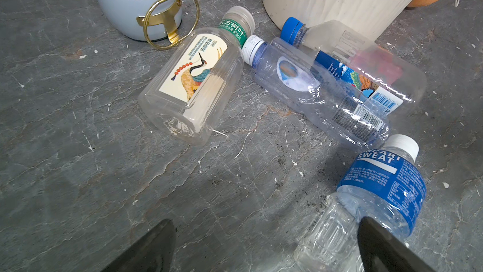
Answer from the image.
Query: To place a cup beside the blue-labelled bottle at (382, 180) on the side away from the crane-label bottle at (191, 81), should it go right or left of the blue-labelled bottle at (382, 180) in the image?
Result: right
Query: If the blue-labelled bottle at (382, 180) is tapped gently on its left side as the camera sees it, so it shifts a bit, are the crane-label bottle at (191, 81) and the blue-labelled bottle at (382, 180) closer together or further apart afterwards?
Result: further apart
Query: If a level laser beam moves downward across the image from its top, which of the blue-labelled bottle at (382, 180) or the crane-label bottle at (191, 81) does it cross first?
Result: the crane-label bottle
